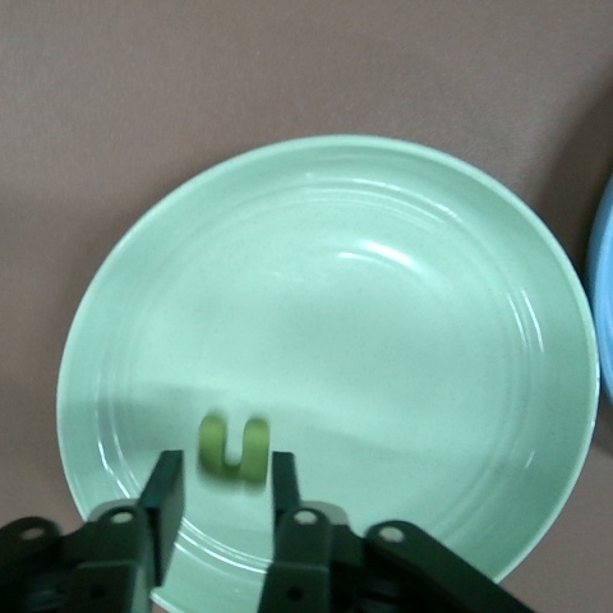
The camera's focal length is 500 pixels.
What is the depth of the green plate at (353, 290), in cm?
17.8
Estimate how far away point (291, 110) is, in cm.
17.9
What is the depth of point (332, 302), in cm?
19.0
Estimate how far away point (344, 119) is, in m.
0.181
